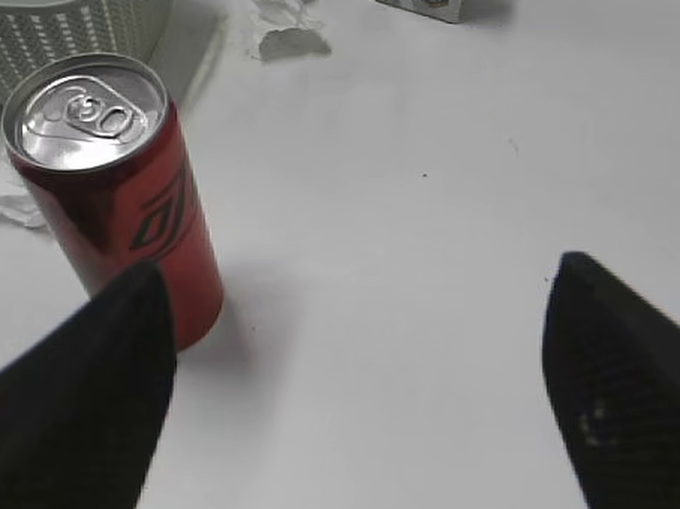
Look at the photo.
Panning which way, right or left, would be sensible if you want the basket seen at (41, 44) centred in the shot?

Left

If the camera had to dodge the basket seen at (41, 44), which way should it dodge, right or left?

Right

